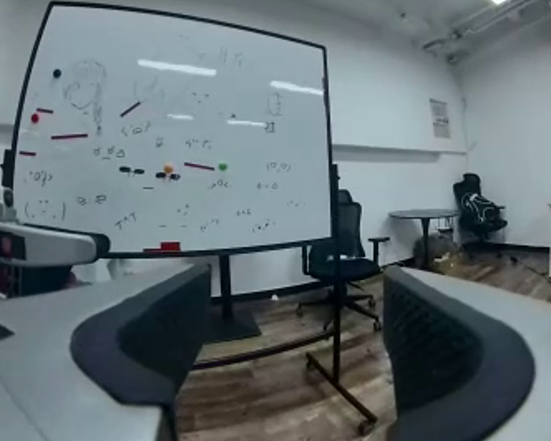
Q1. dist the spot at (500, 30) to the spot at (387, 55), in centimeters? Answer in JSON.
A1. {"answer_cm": 208.3}

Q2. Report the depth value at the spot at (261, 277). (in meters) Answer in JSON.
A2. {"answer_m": 2.480}

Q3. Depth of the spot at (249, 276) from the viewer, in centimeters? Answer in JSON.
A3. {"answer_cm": 243.6}

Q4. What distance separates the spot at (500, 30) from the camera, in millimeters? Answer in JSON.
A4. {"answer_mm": 2168}

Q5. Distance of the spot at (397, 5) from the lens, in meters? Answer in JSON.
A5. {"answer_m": 2.023}

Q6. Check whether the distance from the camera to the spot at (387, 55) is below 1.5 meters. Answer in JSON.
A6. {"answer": false}

